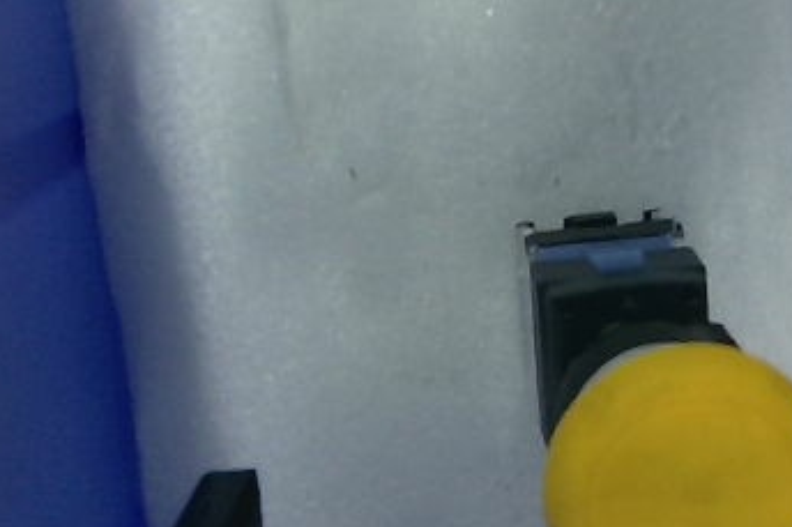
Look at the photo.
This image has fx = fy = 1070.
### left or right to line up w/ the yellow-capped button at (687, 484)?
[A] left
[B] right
[B]

